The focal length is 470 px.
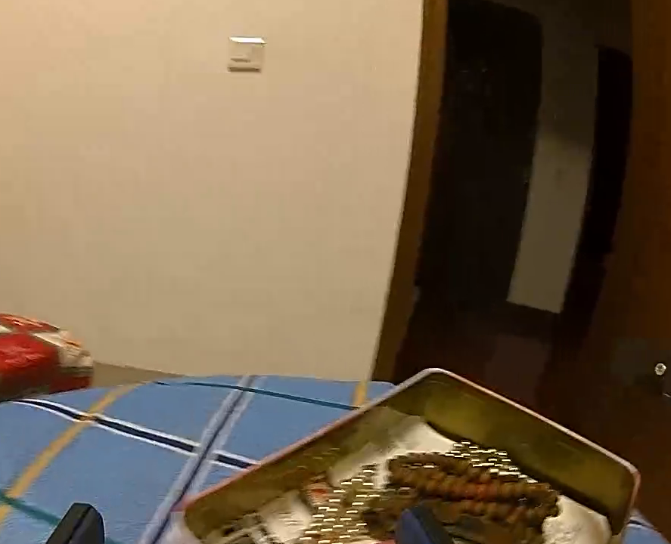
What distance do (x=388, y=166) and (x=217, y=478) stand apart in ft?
3.585

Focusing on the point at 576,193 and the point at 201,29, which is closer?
the point at 201,29

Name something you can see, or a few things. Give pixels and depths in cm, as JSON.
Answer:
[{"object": "blue checked cloth", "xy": [107, 471], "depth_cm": 20.6}]

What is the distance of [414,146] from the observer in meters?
1.206

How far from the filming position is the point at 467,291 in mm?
2988

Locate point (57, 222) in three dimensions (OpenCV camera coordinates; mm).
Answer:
(-805, -188, 1214)

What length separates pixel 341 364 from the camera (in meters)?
1.356

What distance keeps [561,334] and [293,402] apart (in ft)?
10.474

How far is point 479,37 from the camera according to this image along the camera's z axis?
2593 millimetres

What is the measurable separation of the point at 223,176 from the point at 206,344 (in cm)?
49.6

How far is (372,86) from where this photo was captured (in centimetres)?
116.9

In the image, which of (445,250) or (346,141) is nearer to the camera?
(346,141)

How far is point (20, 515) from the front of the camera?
16.2cm

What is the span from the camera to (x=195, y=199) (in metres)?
1.225

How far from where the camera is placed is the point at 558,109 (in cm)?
269.1

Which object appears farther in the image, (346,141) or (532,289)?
(532,289)

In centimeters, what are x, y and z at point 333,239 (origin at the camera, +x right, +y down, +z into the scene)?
(-0.2, -8.9, 126.4)

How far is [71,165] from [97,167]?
0.289 feet
